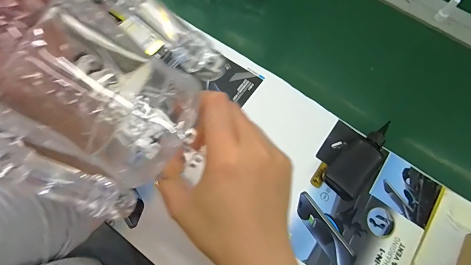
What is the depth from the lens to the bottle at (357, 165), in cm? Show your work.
Opposite edges: (390, 121), (336, 193)
Real size across the view ≈ 13.8 cm
Size in pixels = √((390 - 336)² + (193 - 121)²) = 90 px
Focal length ≈ 290 px
Distance from the camera = focal length · real size / size in pixels = 290 · 13.8 / 90 = 44.5 cm
